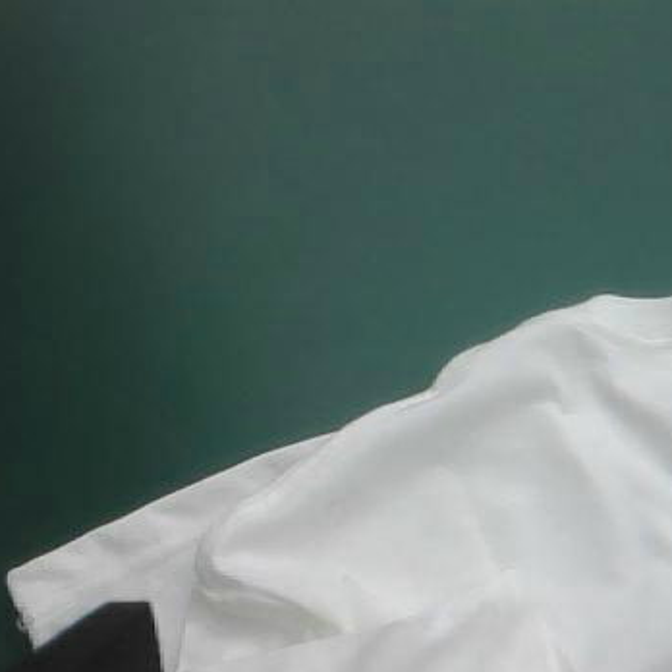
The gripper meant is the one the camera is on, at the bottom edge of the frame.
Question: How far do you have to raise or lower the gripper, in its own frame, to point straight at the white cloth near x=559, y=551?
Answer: 4.3 in down.

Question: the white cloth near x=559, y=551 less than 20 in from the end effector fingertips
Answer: Yes.

